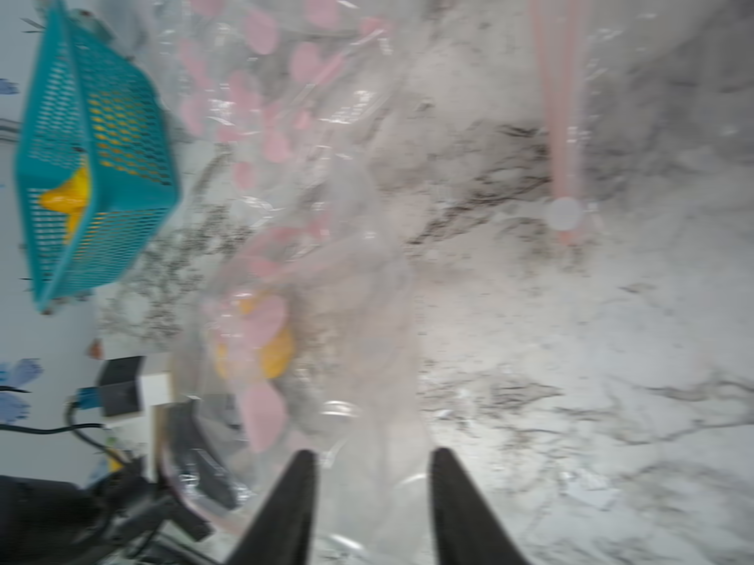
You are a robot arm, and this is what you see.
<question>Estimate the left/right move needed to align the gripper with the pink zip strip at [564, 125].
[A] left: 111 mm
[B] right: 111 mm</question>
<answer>B</answer>
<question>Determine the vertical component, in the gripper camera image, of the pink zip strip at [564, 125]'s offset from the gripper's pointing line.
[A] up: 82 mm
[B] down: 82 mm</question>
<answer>A</answer>
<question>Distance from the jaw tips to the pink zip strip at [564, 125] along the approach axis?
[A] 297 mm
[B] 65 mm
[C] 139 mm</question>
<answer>C</answer>
